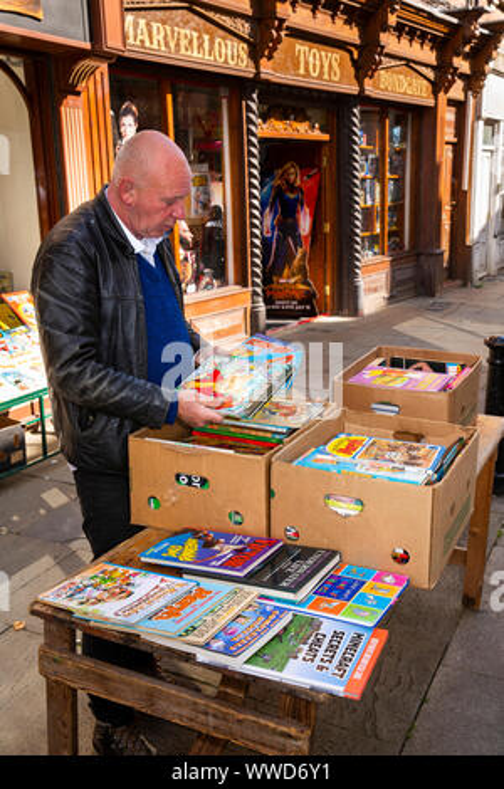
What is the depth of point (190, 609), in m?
1.946
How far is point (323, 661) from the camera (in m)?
1.773
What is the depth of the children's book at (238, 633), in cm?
184.3
